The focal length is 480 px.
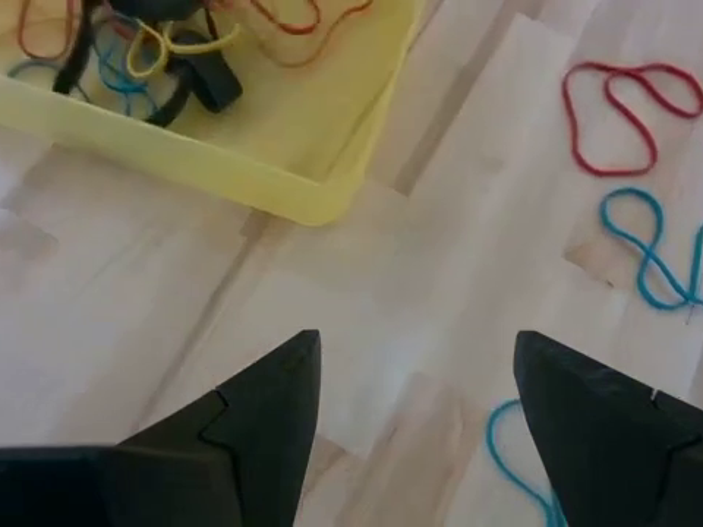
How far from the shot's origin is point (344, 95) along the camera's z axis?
0.273 m

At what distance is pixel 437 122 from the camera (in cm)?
27.2

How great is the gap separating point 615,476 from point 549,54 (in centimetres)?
29.1

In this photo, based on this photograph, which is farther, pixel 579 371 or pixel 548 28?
pixel 548 28

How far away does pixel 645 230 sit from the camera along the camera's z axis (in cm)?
26.0

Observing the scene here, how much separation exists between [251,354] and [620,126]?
25.2 cm

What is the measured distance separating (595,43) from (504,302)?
0.189m

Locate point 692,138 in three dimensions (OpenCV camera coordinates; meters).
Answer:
(0.211, -0.078, 0.280)

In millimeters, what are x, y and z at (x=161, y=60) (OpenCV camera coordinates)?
(-97, -104, 249)

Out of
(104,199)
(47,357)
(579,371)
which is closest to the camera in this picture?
(579,371)

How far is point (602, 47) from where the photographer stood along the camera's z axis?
0.297 m

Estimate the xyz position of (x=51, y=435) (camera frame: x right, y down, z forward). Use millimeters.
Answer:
(-132, 76, 213)

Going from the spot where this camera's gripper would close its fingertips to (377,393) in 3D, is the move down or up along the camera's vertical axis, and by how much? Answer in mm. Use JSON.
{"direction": "down", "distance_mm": 42}

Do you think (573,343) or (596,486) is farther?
(573,343)

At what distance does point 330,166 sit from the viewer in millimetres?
260

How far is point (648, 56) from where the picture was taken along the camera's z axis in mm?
297

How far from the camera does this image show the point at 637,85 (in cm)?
29.0

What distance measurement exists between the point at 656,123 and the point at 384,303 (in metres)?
0.207

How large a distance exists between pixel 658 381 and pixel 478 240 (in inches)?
4.64

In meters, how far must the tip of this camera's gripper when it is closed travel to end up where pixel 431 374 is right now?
0.128

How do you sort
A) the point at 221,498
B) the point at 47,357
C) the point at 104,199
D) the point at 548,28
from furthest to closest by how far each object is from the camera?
the point at 548,28, the point at 104,199, the point at 47,357, the point at 221,498

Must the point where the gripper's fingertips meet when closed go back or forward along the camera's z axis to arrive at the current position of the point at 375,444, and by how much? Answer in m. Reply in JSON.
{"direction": "forward", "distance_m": 0.111}

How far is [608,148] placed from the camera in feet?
0.900

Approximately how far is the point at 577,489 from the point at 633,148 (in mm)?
261

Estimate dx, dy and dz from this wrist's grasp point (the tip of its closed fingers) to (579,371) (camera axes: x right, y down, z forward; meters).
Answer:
(0.024, -0.001, -0.028)

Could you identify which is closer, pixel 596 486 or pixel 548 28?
pixel 596 486

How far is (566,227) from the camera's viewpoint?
0.846 ft
